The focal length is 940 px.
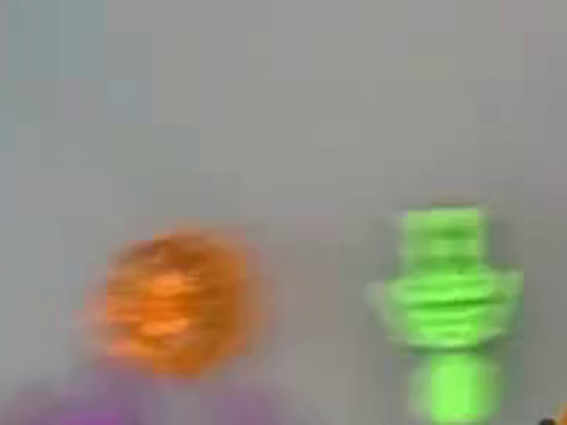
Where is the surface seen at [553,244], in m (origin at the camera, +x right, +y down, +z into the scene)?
(0.045, 0.005, 0.151)

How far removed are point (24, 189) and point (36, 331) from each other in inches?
0.95

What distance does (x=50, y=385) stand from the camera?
6.82 inches

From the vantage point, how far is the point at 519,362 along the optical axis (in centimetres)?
15.2

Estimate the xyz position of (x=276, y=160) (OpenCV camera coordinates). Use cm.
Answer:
(0.0, -0.9, 16.4)

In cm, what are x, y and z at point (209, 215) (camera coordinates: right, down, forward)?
(-1.1, 0.1, 16.7)

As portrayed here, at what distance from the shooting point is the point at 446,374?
5.74 inches

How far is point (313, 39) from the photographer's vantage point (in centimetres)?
16.3

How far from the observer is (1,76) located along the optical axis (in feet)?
0.580

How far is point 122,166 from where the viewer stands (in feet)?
0.560

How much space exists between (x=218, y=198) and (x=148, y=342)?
0.026 metres

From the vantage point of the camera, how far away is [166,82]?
16.9 centimetres

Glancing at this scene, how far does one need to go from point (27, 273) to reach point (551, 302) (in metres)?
0.089

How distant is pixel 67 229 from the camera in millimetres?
173

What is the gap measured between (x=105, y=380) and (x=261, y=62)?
6.0 centimetres

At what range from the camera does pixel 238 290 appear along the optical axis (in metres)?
0.160

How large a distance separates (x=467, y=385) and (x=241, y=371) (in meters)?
0.040
